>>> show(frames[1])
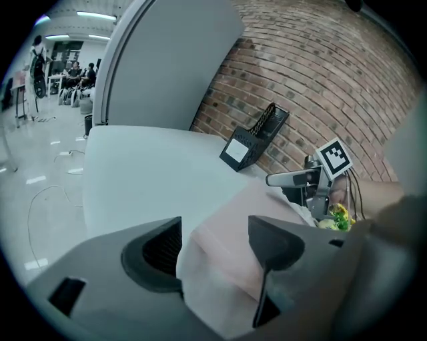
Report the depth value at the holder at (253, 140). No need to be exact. 28 centimetres
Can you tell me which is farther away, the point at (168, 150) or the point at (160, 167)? the point at (168, 150)
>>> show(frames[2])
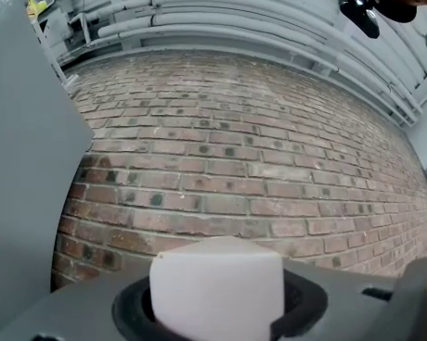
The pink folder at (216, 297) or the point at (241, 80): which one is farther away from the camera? the point at (241, 80)
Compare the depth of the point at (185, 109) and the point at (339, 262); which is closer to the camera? the point at (339, 262)
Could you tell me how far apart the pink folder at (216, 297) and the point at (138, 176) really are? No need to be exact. 39 centimetres
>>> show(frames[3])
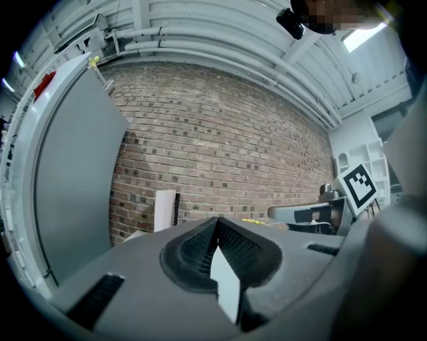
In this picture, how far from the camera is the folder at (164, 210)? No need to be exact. 40 centimetres
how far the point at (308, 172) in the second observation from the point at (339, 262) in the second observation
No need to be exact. 32 centimetres
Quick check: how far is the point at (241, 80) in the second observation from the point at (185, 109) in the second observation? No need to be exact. 39 centimetres
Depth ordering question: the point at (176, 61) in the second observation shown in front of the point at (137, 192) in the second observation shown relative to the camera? nope
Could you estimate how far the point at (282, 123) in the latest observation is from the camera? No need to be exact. 105 centimetres
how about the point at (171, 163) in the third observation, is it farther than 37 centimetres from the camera yep
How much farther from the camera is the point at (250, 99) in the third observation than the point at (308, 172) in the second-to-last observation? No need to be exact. 53 centimetres
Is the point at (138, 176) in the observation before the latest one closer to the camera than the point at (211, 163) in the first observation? nope
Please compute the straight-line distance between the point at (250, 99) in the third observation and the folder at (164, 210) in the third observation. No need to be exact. 127 centimetres
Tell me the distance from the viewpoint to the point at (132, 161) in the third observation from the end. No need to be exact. 16 centimetres
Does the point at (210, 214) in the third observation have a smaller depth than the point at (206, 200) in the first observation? nope
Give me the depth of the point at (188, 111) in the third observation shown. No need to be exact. 76 centimetres
